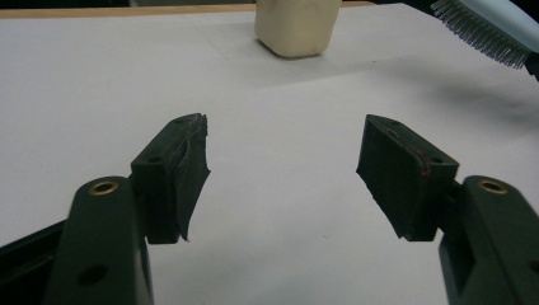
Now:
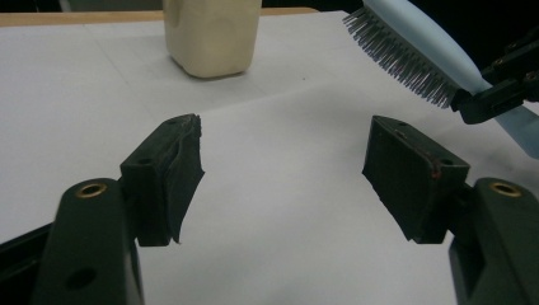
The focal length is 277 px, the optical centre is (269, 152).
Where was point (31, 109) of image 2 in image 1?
[162, 76]
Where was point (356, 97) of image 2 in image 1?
[425, 78]
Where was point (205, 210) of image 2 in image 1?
[308, 154]
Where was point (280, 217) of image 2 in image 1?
hidden
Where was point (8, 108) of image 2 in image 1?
[147, 74]
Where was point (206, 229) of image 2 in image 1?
[311, 167]
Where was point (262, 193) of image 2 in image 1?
[352, 146]
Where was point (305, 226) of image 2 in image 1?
hidden
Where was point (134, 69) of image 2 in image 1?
[229, 49]
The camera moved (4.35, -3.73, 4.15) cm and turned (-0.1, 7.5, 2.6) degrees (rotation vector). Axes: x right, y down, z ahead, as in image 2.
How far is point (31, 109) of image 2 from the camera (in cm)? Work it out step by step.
Match in image 1: (162, 76)
Lens distortion: small
With the camera's turn undone = (162, 76) rotated by (0.1, -7.5, -2.6) degrees = (114, 77)
Parallax in x = 114 - 31 = 83 px
Pixels from centre = 114 - 269 = -155 px
Depth = (focal length · move right - pixels from centre · move ahead) / parallax = (277 · 4.35 - (-155) · 4.15) / 83 = (1204.95 - (-643.25)) / 83 = 1848.2 / 83 = 22.3 cm
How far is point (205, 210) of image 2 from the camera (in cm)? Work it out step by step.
Match in image 1: (308, 154)
Lens distortion: small
With the camera's turn undone = (308, 154) rotated by (0.1, -7.5, -2.6) degrees = (272, 153)
Parallax in x = 272 - 205 = 67 px
Pixels from centre = 272 - 269 = 3 px
Depth = (focal length · move right - pixels from centre · move ahead) / parallax = (277 · 4.35 - 3 · 4.15) / 67 = (1204.95 - 12.45) / 67 = 1192.5 / 67 = 17.8 cm
